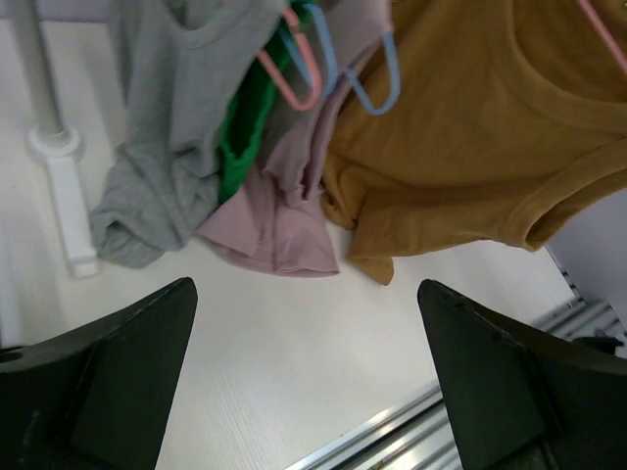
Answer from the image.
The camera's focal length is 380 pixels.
measured depth of the point at (325, 64): 27.5 cm.
range to the point at (321, 354): 51.4 cm.
distance from camera to the point at (107, 301): 44.2 cm.
the point at (98, 440) vs the point at (120, 227) nearer: The point at (98, 440).
Euclidean the point at (107, 301)–the point at (98, 440): 41.1 cm.
camera-to-point at (458, 76) distance: 36.6 cm.
lens-to-point at (182, 101) distance: 39.3 cm.
